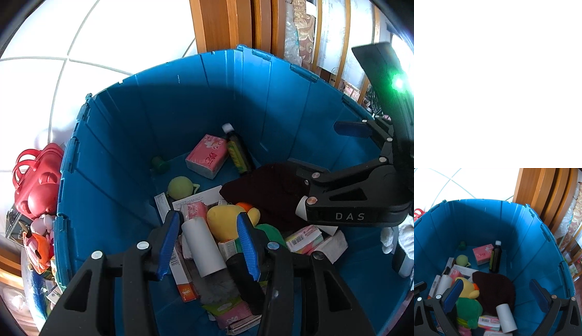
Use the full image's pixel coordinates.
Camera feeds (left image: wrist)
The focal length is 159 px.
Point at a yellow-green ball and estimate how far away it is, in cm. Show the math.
Pixel: (179, 186)
Edge pixels: (169, 182), (191, 195)
Size in the image = √((191 - 169)² + (195 - 182)²) = 26 px
True size ≈ 6.7 cm
Depth = focal length × true size / size in the image = 159 × 6.7 / 26 = 41.0 cm
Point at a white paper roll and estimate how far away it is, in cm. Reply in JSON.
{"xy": [203, 248], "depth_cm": 23.0}
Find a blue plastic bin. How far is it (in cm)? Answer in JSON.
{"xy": [180, 98], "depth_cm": 36.6}
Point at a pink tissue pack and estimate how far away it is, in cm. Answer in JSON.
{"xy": [207, 156], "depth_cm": 42.3}
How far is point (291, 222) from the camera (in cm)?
27.6
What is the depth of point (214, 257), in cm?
22.1
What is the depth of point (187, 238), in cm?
24.9
